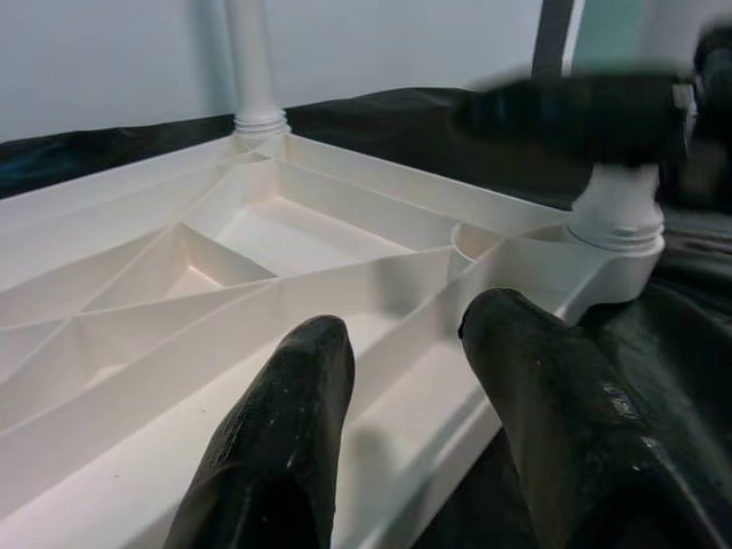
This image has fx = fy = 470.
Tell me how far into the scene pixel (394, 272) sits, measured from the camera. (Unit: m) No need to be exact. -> 0.24 m
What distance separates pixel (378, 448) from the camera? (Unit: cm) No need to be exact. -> 17 cm
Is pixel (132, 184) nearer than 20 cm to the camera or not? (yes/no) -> No
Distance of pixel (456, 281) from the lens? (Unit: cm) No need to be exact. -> 22 cm
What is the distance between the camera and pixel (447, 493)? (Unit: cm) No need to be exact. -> 15 cm
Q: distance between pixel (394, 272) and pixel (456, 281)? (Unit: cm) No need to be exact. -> 4 cm
